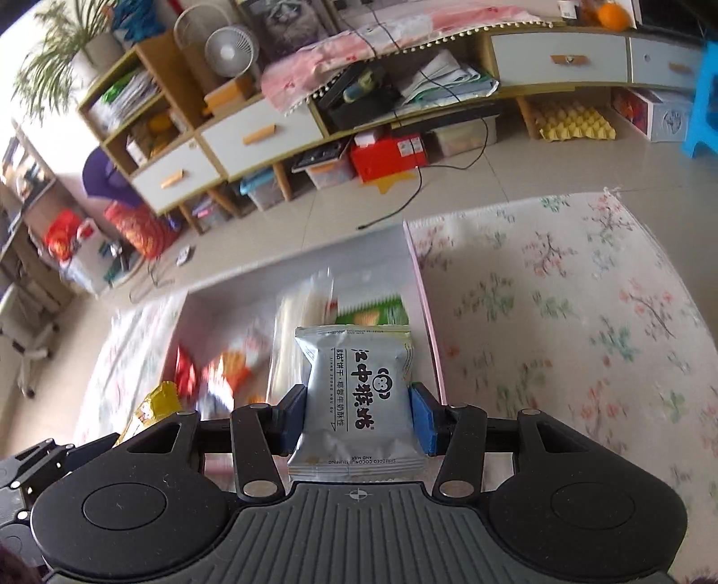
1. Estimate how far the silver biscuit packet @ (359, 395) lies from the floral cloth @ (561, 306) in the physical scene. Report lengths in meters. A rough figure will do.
0.20 m
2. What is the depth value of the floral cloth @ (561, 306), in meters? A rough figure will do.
0.24 m
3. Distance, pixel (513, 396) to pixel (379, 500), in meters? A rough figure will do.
0.19 m
